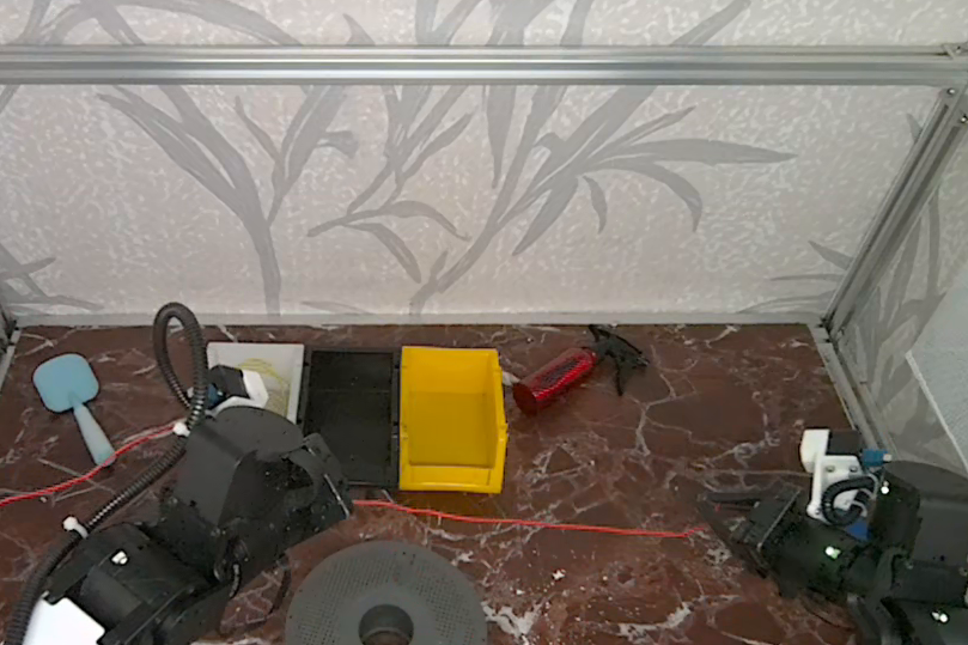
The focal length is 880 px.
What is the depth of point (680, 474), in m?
1.077
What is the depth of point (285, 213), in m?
1.150
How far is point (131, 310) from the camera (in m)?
1.270
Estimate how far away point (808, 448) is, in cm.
77.2
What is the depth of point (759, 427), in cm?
113.1
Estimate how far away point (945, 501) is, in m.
0.613
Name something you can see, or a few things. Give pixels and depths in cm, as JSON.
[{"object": "red black spray bottle", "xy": [547, 377], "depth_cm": 112.7}]
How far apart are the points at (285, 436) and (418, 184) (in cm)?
64.2
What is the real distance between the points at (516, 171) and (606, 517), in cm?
44.0
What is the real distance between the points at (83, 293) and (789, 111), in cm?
94.6
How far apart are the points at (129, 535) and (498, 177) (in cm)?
74.7
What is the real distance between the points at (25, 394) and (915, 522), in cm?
100.9
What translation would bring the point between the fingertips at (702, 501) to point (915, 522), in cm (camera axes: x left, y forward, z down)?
-8.0, -19.5, -0.8
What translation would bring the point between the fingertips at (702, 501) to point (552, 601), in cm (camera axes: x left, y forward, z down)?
11.2, 14.6, 12.6
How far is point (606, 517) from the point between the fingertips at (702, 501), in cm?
23.3
